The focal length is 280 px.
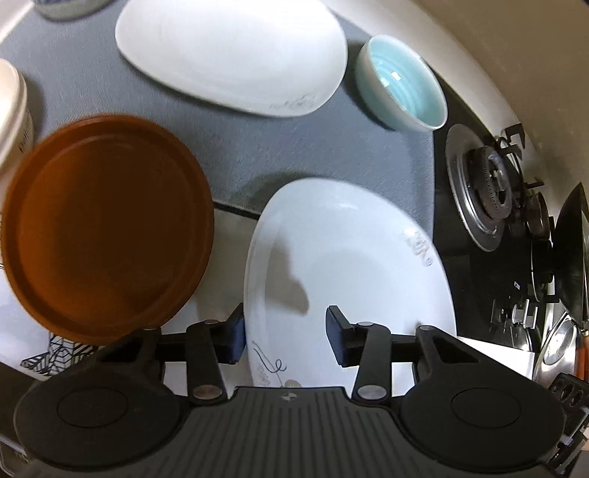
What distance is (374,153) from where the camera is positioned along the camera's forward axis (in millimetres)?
259

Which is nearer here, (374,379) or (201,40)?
(374,379)

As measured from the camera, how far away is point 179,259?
6.33 inches

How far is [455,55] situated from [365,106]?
338 mm

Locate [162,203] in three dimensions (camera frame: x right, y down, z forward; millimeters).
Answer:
(-82, -22, 160)

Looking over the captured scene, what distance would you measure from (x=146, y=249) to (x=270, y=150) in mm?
115

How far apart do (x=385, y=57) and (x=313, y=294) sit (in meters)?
0.275

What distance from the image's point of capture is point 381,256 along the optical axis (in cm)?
21.4

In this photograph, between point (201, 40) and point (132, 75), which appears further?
point (201, 40)

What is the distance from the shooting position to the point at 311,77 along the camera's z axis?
0.699 feet

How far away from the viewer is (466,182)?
33.9 cm

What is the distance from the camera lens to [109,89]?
0.149m

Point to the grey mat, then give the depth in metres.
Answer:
(255,144), 0.199 metres

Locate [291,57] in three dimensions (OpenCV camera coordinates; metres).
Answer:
(-0.002, -0.169, 0.220)

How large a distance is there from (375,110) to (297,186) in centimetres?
14.5

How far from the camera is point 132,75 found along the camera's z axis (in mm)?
158

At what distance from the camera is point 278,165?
8.11 inches

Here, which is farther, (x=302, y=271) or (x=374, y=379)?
(x=302, y=271)
